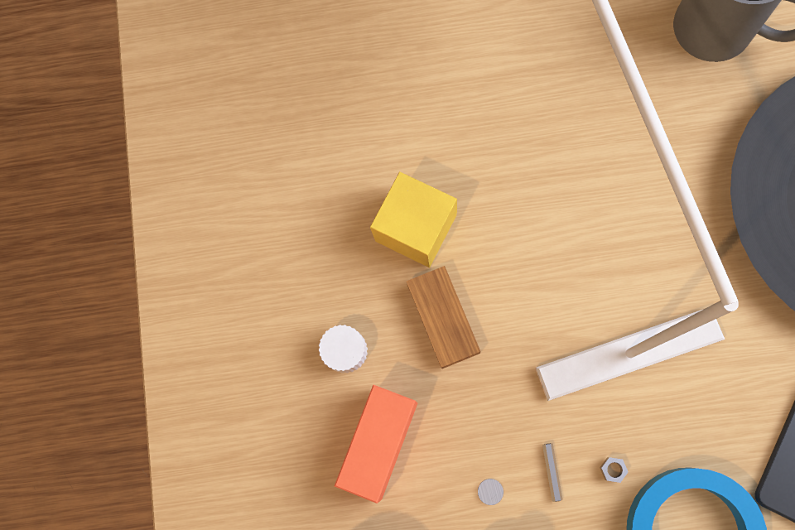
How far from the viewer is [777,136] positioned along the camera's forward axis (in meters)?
0.766

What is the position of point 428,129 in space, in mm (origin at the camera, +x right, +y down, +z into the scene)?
(29, -126, 802)

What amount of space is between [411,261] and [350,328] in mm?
86

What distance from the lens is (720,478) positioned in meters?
0.701

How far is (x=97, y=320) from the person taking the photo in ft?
5.245

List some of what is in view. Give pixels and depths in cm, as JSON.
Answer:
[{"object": "nut", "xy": [622, 466], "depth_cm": 72.1}]

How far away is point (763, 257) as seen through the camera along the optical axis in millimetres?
738

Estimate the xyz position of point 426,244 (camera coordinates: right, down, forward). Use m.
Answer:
(0.024, -0.017, 0.724)

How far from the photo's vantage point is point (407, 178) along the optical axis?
2.417ft

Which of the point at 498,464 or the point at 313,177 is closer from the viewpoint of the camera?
the point at 498,464

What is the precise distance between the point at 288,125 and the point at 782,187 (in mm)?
452

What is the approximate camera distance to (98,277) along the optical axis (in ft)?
5.300

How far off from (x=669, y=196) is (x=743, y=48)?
0.153 meters

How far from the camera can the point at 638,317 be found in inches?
29.72

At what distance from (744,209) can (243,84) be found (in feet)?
1.547

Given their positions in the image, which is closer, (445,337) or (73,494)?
(445,337)

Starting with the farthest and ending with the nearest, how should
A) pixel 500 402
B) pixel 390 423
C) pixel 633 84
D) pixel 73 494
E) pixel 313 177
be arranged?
pixel 73 494, pixel 313 177, pixel 500 402, pixel 390 423, pixel 633 84

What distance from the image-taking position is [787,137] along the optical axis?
76.9 cm
